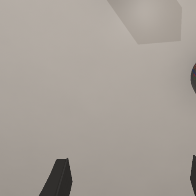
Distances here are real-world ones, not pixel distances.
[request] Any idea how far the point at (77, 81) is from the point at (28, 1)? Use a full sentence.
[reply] From the point at (77, 81) to the point at (28, 1) it is 95 mm.
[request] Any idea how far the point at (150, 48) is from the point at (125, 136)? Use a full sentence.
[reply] From the point at (150, 48) to the point at (125, 136) it is 124 mm.
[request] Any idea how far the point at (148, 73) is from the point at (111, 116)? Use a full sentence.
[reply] From the point at (148, 73) to the point at (111, 116) it is 73 mm.
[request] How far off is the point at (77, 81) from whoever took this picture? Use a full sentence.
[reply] The point at (77, 81) is at a depth of 294 mm.
